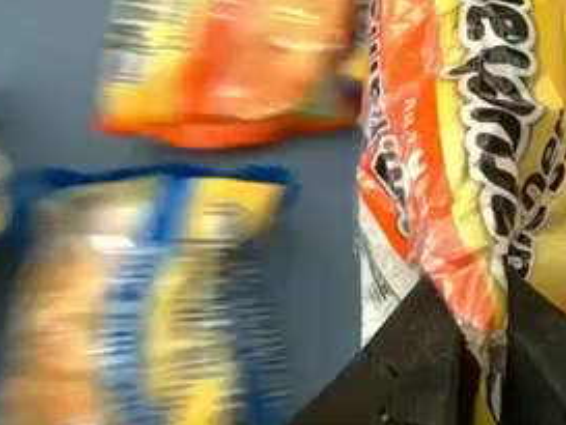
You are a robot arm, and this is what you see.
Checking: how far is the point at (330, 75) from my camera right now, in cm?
Roughly 28.2 centimetres
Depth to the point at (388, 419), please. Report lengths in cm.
Roughly 6.1 centimetres
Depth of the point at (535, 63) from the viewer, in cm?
Roughly 10.6 centimetres
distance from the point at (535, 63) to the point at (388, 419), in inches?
Roughly 2.8 inches
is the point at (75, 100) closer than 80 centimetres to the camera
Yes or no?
Yes
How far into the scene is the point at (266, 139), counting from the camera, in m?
Roughly 0.303 metres
